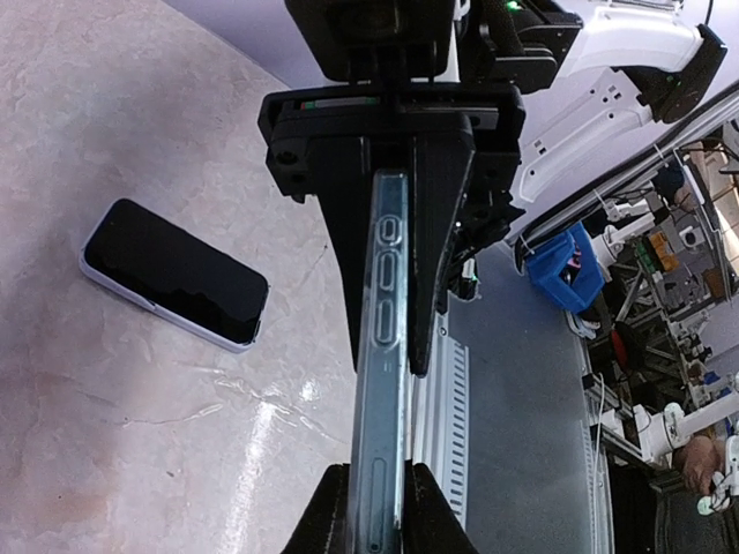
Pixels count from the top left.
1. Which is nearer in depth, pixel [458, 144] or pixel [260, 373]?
Pixel [458, 144].
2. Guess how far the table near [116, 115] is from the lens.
About 12.4 inches.
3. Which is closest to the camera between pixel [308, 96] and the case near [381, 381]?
The case near [381, 381].
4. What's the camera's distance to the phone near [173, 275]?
About 11.1 inches.
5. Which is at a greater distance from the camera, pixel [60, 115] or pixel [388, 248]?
Pixel [60, 115].
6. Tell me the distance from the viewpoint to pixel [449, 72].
About 5.3 inches.
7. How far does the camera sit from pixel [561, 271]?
About 30.8 inches.
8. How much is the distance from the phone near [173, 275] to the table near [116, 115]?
About 7.2 inches.
